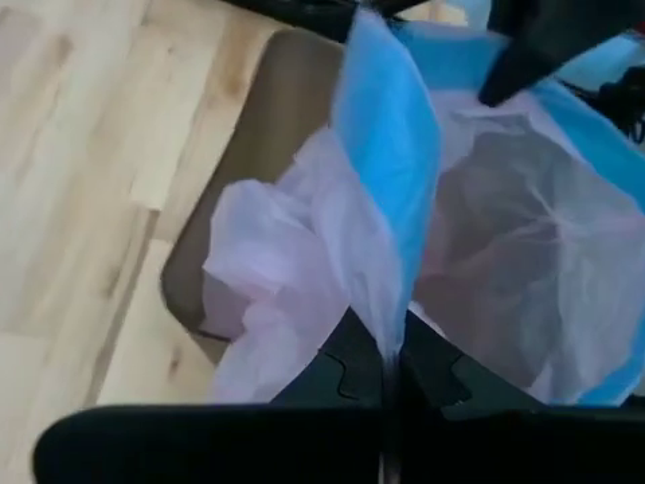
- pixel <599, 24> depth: 19.1 centimeters
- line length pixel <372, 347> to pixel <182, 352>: 34.2 centimeters
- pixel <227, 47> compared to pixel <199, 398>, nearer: pixel <199, 398>
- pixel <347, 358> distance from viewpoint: 7.2 centimeters
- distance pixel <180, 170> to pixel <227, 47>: 19.2 centimeters
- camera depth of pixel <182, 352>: 38.4 centimeters
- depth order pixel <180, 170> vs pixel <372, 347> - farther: pixel <180, 170>
